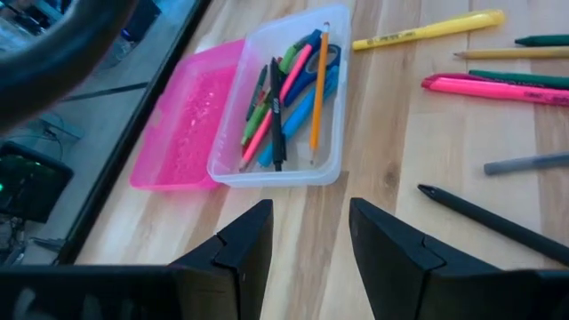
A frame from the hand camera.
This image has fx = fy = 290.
<question>how much sideways and how much vertical for the gripper to target the orange pencil located at (x=319, y=84)
[millimetres] Roughly is fine.</question>
<answer>Move 23 mm right and 30 mm up.</answer>
<question>After a 100 mm push forward along its pointing axis, is the end effector still shy of the yellow marker located at (x=429, y=28)? Reply YES or NO.</question>
<answer>YES</answer>
<question>camera to the orange pencil located at (x=319, y=84) distance pls
[millimetres] Roughly is fine.</question>
<answer>Approximately 296 mm.</answer>
<question>What's the lateral misalignment of the yellow marker located at (x=429, y=28) relative to the jaws? [millimetres] Roughly is fine.</question>
<answer>From here, 129 mm right.</answer>
